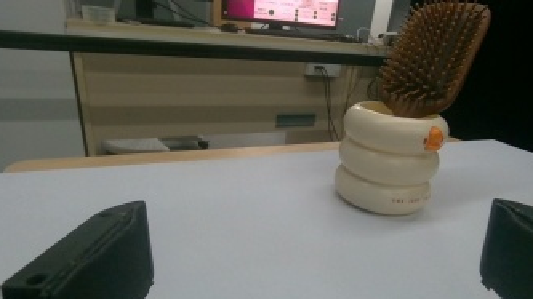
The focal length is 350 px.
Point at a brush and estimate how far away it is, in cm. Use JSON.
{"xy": [428, 63], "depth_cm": 33.7}
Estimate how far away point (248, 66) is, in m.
1.467
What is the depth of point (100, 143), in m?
1.351
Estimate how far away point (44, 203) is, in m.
0.315
